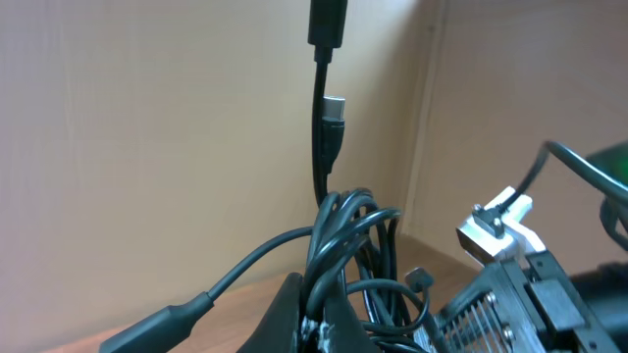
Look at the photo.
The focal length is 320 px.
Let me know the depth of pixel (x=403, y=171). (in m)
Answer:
1.016 m
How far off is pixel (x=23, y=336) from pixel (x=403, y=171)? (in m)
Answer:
0.959 m
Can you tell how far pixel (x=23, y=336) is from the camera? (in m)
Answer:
0.533 m
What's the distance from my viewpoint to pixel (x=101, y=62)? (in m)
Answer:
0.497 m
